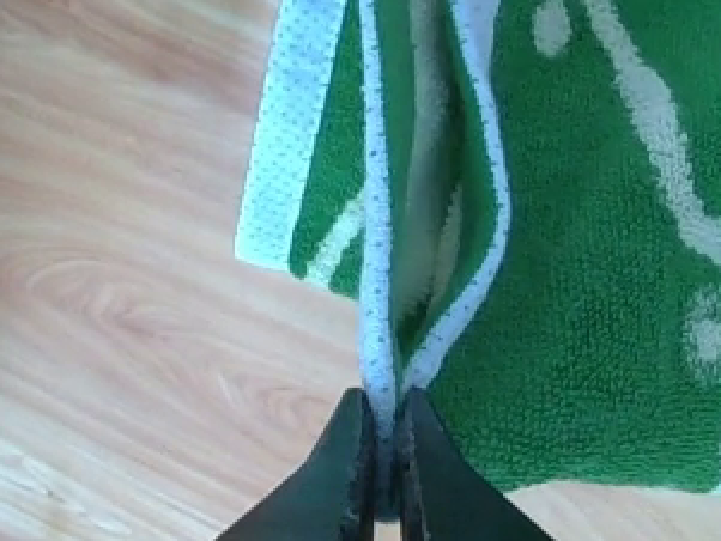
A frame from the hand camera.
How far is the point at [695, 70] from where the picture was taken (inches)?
8 inches
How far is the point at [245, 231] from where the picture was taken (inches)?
10 inches
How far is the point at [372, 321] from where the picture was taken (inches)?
6 inches
